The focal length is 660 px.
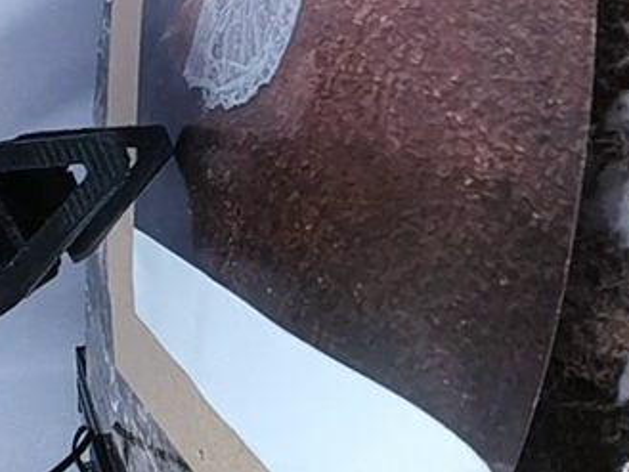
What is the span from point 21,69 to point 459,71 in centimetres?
48.9

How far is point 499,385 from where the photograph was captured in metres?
0.113

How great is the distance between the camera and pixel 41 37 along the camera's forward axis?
50.3 cm

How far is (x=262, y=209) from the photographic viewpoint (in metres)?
0.198

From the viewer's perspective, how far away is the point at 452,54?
4.78 inches

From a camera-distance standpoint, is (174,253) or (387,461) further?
(174,253)

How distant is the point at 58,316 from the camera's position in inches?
24.88

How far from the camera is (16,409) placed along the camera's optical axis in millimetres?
651

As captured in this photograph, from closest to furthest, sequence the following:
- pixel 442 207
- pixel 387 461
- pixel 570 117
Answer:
pixel 570 117
pixel 442 207
pixel 387 461

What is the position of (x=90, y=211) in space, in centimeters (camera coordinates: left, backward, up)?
(8.2, -23.1, 0.9)

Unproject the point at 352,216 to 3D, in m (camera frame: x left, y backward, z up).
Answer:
(-0.009, -0.154, 0.005)

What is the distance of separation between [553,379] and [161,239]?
23.2cm

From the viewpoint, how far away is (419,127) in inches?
5.18

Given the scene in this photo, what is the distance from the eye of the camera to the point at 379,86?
143 mm

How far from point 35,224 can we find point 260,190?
0.106 meters

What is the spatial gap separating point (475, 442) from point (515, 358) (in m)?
0.021

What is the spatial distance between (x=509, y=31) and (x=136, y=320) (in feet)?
0.989

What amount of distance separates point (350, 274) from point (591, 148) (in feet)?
0.239

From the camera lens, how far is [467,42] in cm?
11.7

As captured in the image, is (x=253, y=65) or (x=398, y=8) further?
(x=253, y=65)

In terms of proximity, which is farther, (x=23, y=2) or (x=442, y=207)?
(x=23, y=2)

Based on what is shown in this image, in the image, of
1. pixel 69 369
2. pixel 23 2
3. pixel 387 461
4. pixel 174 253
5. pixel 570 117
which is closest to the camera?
pixel 570 117

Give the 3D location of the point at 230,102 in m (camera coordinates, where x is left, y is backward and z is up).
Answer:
(0.029, -0.222, 0.046)
